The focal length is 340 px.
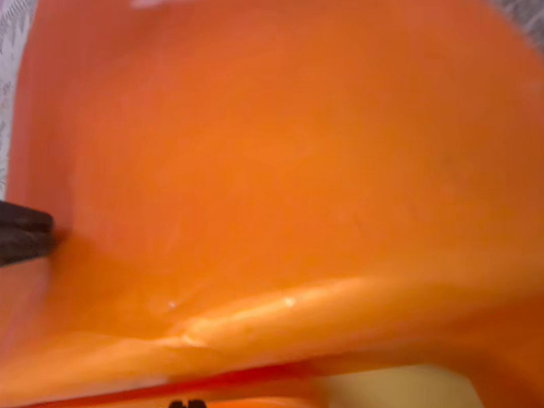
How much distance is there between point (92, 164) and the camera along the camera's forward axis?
85 mm

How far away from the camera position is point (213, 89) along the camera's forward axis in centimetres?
7.5

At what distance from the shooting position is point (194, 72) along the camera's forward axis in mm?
78

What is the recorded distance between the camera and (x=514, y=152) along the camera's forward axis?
0.058 metres

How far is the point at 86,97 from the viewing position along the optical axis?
0.095 meters

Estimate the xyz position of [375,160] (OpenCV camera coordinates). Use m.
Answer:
(0.015, -0.006, 0.058)

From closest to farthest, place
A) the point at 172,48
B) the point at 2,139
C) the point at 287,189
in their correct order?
the point at 287,189 → the point at 172,48 → the point at 2,139

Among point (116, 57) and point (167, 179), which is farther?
point (116, 57)

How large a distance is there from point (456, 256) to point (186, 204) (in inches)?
1.69

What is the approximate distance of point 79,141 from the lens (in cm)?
9.0

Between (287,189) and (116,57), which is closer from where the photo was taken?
(287,189)

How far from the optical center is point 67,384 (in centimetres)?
6.7

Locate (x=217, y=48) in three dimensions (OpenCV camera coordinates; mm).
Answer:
(-13, -32, 79)

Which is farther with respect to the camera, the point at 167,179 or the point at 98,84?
the point at 98,84

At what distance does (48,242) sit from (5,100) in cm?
36.3

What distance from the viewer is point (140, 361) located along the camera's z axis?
0.060 meters

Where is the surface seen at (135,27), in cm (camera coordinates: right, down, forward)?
(-3.9, -4.7, 9.6)

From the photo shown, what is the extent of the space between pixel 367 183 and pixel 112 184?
5.7 centimetres

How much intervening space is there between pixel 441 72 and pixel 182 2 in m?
0.064

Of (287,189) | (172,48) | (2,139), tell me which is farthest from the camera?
(2,139)

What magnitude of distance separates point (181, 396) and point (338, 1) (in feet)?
0.301

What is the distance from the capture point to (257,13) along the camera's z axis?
7.8 cm
